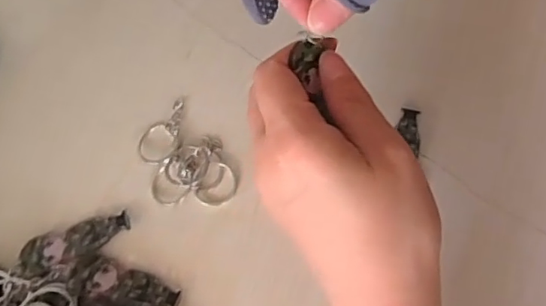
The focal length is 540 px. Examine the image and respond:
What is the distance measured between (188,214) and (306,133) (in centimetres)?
12.9

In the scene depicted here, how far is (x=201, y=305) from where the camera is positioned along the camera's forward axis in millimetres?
300

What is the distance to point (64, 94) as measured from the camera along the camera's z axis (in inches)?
13.40

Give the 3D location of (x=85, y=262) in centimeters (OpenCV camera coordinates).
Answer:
(-9.7, 5.7, 31.0)

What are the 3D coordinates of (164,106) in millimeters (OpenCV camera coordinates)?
(-62, -28, 327)

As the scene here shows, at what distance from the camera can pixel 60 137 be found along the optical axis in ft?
1.10

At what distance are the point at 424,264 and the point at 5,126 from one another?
262 millimetres

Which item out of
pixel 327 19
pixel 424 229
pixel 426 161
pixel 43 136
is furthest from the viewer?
pixel 43 136

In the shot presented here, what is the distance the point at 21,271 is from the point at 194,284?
0.302 feet

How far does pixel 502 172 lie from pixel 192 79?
187mm

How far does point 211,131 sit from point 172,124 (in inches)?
0.90

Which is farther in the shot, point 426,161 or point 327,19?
point 426,161

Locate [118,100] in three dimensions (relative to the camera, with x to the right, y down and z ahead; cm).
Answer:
(-9.0, -3.2, 33.5)

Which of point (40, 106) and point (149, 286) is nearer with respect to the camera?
point (149, 286)

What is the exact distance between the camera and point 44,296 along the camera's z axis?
30.2 centimetres

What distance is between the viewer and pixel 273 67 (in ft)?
0.74

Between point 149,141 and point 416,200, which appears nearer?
point 416,200

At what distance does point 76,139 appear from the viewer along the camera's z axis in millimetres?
334

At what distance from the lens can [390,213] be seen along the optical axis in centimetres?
20.0

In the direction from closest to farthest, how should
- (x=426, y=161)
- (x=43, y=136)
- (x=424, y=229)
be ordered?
(x=424, y=229)
(x=426, y=161)
(x=43, y=136)

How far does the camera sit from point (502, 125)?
28.7cm

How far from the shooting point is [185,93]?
327mm

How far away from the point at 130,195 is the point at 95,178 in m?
0.03
